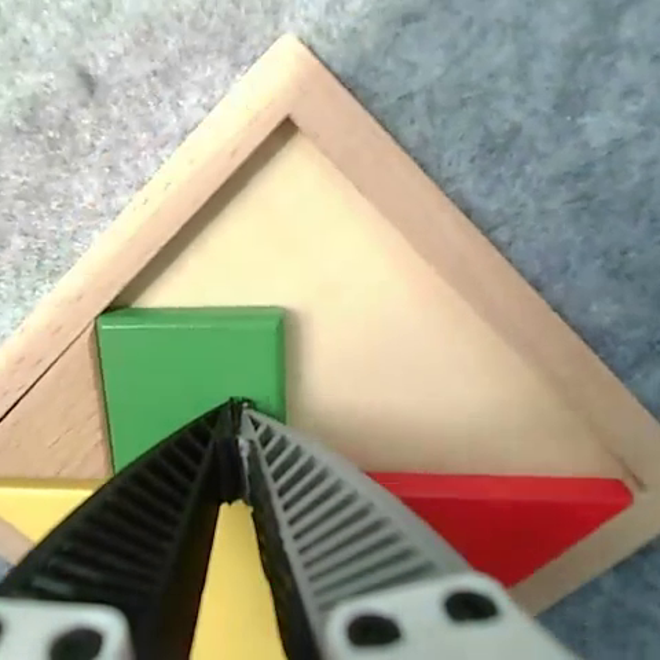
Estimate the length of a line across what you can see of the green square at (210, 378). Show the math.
True size ≈ 3.6 cm
Endpoints: (104, 391), (283, 370)
Apparent size = sqrt((283 - 104)^2 + (391 - 370)^2) = 180 px
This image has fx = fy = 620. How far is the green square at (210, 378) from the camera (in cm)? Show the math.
Depth = focal length * true size / apparent size = 620 * 3.6 / 180 = 12.4 cm
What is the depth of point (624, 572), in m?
0.141
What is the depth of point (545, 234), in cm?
11.7
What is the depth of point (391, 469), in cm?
13.3
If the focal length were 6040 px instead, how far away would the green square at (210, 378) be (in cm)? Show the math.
Depth = focal length * true size / apparent size = 6040 * 3.6 / 180 = 120.8 cm
